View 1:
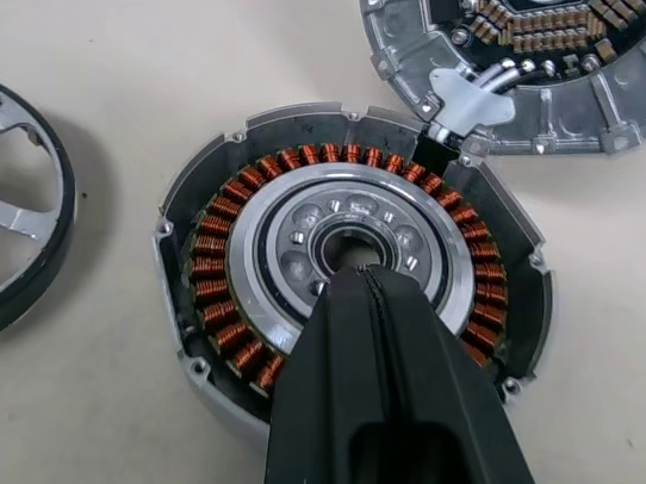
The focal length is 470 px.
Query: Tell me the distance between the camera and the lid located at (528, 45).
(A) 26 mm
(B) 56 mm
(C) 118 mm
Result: C
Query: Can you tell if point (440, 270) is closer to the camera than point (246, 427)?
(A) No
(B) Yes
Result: A
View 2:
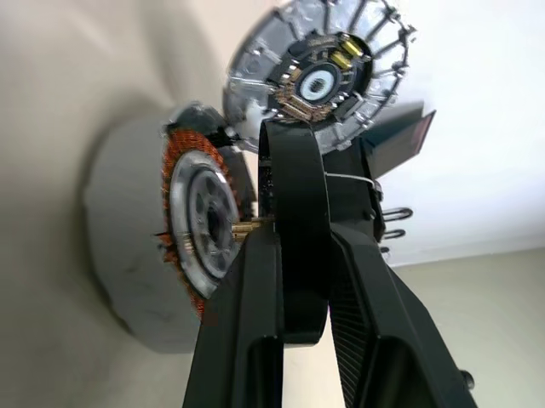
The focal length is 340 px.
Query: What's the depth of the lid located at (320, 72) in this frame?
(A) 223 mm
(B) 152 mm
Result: B
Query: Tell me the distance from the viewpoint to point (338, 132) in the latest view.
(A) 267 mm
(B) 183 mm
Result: B
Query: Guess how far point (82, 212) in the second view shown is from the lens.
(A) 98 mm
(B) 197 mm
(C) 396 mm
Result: A
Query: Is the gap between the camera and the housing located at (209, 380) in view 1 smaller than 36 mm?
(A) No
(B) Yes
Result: A
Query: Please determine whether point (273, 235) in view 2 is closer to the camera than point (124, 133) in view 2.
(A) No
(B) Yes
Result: B
